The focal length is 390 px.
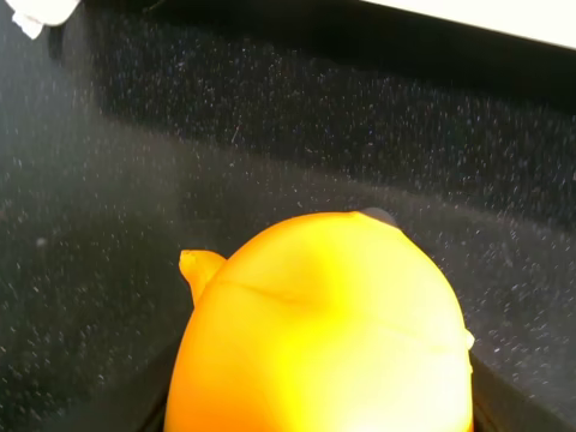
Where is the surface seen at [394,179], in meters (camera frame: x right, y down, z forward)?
(0.063, -0.022, 0.230)

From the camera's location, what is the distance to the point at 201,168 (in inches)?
9.13

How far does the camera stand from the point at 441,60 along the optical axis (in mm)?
270

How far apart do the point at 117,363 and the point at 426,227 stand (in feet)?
0.573

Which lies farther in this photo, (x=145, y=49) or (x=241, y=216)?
(x=145, y=49)

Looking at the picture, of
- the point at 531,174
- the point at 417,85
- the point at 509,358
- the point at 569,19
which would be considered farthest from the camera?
the point at 417,85

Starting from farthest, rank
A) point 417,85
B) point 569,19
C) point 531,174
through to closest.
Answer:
1. point 417,85
2. point 531,174
3. point 569,19

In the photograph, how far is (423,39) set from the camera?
0.278 m

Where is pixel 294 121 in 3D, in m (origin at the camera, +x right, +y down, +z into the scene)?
(0.004, -0.060, 0.247)

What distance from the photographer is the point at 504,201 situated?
0.225 meters

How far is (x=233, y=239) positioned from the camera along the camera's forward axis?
0.213m

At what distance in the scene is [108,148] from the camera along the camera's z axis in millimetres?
237

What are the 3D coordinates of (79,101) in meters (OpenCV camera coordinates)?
(-0.134, -0.074, 0.252)

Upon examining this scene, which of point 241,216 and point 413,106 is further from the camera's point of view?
point 413,106

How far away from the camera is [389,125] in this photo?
24.6 centimetres

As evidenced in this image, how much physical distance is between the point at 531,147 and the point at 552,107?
0.129ft

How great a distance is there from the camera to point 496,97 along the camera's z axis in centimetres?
25.7

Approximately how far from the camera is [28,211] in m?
0.218

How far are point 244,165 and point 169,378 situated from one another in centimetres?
17.4

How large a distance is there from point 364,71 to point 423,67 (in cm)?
4.1

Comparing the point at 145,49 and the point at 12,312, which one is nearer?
the point at 12,312

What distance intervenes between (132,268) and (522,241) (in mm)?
214

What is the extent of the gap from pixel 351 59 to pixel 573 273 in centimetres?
18.9
